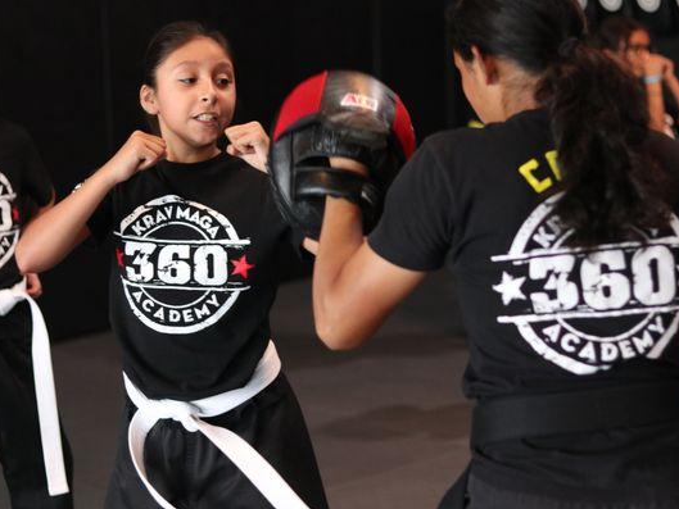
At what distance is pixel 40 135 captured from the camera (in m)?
8.00

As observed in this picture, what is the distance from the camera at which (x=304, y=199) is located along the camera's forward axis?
2608 mm

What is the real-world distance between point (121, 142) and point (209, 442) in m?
5.27

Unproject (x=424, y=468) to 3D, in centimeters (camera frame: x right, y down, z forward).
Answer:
(27, 69, 575)

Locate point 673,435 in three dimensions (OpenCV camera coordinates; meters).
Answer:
(0.44, 0.24, 2.37)

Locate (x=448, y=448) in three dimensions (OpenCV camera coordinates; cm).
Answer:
(37, 65, 605)

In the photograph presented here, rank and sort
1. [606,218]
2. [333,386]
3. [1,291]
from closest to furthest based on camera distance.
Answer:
[606,218], [1,291], [333,386]

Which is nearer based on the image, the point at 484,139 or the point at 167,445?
the point at 484,139

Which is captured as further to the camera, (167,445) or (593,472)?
(167,445)

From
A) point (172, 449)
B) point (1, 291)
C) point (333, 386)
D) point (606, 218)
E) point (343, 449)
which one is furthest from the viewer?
point (333, 386)

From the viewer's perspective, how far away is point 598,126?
227cm

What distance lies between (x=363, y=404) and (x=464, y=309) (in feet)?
14.5

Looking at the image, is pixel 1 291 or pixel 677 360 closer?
pixel 677 360

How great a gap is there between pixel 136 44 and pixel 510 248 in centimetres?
639

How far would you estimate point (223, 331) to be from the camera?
11.1 feet

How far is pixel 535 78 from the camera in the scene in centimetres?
237

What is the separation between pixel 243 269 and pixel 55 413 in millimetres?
1154

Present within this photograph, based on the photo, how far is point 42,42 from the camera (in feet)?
26.2

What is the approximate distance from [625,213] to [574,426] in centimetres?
29

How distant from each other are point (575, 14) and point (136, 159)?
1165mm

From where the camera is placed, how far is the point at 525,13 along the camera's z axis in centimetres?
232

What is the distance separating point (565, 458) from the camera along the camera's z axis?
2.32 m

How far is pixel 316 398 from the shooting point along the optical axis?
696cm
